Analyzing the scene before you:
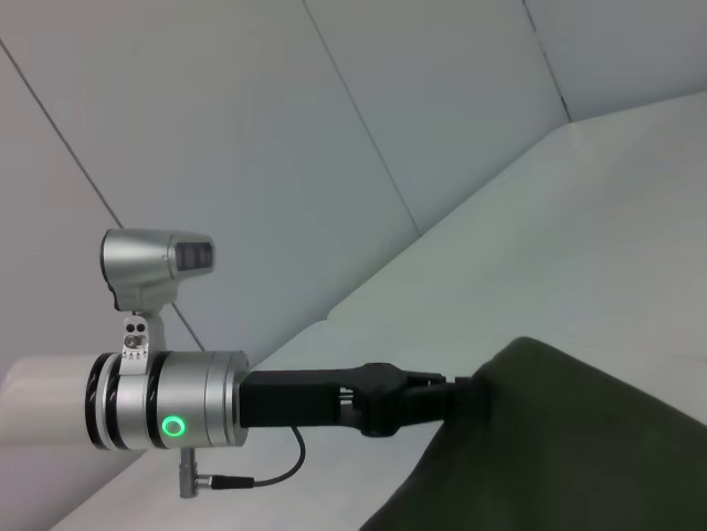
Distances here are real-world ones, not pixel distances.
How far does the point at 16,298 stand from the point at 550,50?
901 mm

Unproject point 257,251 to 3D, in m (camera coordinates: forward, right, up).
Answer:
(0.926, -0.141, 0.023)

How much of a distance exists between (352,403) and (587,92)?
2.927 feet

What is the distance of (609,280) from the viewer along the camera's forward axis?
64.1 cm

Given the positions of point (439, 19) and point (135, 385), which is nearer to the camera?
point (135, 385)

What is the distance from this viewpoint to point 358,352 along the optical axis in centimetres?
78.2

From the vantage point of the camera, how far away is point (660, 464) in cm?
39.9

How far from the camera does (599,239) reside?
730mm

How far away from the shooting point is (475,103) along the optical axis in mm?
1107

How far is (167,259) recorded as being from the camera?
41.9cm

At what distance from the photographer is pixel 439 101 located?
1.069 metres

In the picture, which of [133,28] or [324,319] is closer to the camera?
[133,28]

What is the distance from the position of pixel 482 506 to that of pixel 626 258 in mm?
334

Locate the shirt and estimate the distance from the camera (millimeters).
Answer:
(574,453), 434 millimeters

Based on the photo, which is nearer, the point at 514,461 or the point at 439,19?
the point at 514,461

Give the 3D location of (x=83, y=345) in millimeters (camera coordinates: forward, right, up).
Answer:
(813, -333, -93)

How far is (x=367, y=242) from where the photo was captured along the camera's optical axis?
101.8 centimetres

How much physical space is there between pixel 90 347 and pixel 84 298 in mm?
61
